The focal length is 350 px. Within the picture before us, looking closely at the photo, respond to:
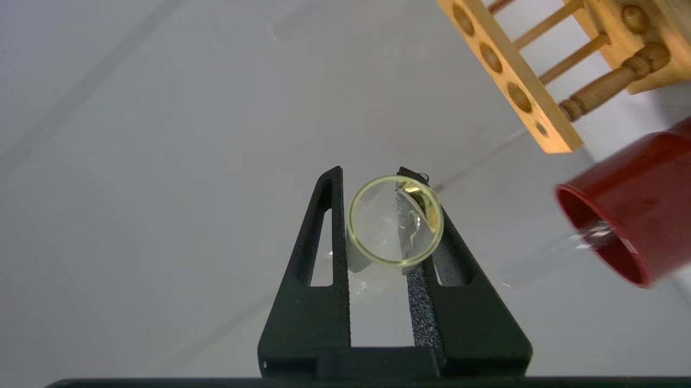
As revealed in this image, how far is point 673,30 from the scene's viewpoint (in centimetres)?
18.4

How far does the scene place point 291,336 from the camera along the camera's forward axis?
0.071 m

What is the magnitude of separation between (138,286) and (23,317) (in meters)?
0.217

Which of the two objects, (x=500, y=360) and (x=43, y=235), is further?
(x=43, y=235)

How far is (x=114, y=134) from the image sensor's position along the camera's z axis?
479 mm

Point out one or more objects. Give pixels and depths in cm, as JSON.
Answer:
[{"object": "red cup", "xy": [626, 215], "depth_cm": 20.0}]

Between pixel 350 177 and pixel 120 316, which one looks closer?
pixel 350 177

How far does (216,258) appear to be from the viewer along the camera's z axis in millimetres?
486

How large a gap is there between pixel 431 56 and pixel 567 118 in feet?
0.807

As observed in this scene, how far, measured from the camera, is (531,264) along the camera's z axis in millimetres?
423

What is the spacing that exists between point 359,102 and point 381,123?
3.8 centimetres

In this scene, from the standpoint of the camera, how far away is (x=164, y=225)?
48.8cm

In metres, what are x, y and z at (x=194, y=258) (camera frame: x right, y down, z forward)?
(-0.209, 0.096, 0.490)

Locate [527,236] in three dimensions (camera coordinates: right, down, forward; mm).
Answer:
(224, 55, 420)

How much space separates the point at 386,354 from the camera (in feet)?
0.207

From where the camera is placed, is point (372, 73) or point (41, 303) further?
point (41, 303)

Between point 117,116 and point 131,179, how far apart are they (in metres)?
0.088

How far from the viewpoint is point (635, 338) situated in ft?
1.357
